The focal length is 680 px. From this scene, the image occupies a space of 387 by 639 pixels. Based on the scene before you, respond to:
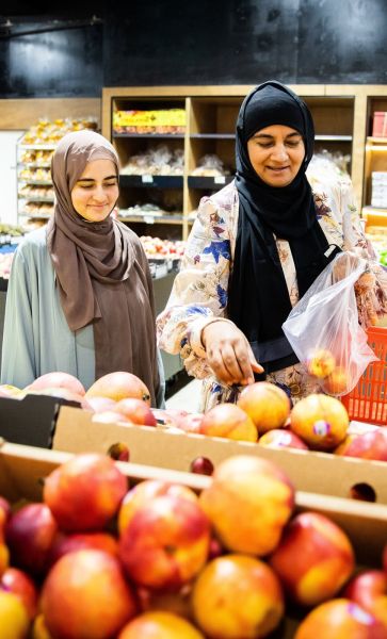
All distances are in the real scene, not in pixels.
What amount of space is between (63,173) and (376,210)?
4224 millimetres

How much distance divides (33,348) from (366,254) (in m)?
1.17

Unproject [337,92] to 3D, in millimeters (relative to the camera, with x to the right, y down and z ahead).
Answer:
(1265, -2001, 6012)

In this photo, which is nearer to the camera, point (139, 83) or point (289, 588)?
point (289, 588)

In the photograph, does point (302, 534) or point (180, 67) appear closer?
point (302, 534)

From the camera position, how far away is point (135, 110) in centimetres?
727

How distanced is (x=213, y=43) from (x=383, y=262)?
9.50ft

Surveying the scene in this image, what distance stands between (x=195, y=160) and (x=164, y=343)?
5.44m

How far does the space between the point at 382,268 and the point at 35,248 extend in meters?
1.22

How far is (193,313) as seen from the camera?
69.8 inches

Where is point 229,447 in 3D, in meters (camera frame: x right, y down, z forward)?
(0.05, 0.19, 1.03)

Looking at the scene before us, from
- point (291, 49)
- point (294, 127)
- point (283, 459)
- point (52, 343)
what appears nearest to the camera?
point (283, 459)

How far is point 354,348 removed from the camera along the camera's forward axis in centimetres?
189

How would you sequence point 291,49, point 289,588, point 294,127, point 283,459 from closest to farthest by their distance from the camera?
point 289,588, point 283,459, point 294,127, point 291,49

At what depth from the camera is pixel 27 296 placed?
242cm

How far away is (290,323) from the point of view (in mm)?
1864

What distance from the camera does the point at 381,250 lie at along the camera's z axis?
5.33 m

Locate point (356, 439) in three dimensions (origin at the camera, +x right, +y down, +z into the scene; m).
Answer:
(0.27, 0.20, 1.15)

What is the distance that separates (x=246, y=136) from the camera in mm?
1962

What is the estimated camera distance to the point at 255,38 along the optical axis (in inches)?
249

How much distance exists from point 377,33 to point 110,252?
4347 millimetres

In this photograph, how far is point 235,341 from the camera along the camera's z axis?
4.77 feet
